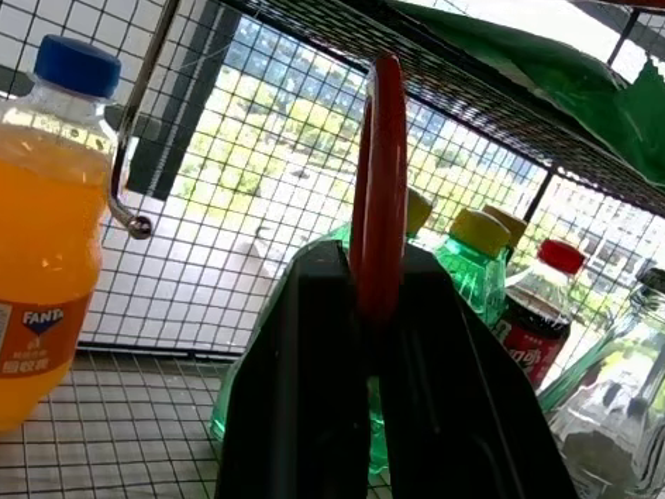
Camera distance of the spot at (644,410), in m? 0.200m
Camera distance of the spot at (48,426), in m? 0.247m
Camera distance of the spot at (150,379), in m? 0.309m
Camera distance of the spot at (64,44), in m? 0.190m
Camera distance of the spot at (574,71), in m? 0.129m
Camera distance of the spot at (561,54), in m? 0.128m
